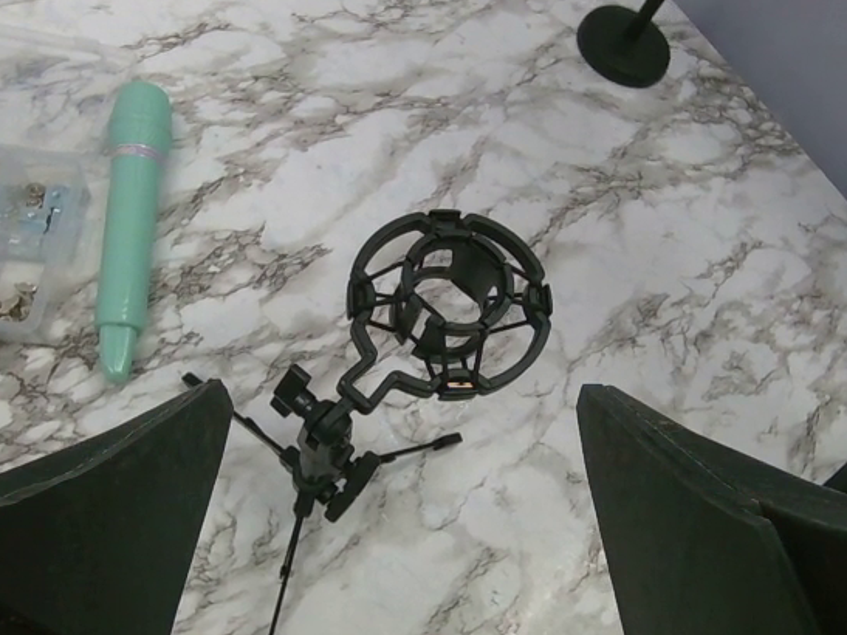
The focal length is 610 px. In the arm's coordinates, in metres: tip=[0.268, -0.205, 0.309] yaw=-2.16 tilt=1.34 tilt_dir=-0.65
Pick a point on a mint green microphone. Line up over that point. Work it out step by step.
Mint green microphone: at (141, 112)
Spot straight below the gripper: (322, 542)
Offset right in the picture ≈ -0.162 m
Offset up in the picture ≈ 0.297 m
Picture right, in the arm's axes = (cos(yaw), sin(yaw)) = (cos(-2.16), sin(-2.16)) = (-0.556, -0.831)
Picture up, in the arm's axes = (-sin(yaw), cos(yaw)) = (0.831, -0.556)
Move = offset right · picture right + offset up · picture up = -0.162 · (-0.556, -0.831) + 0.297 · (0.831, -0.556) = (0.337, -0.031) m
Target = tip + move = (0.268, -0.205) + (0.337, -0.031) = (0.605, -0.236) m
Distance to move = √(0.337² + (-0.031)²) = 0.338 m
Lined up before the move (within 0.02 m)? 0.338 ≥ 0.02, so no
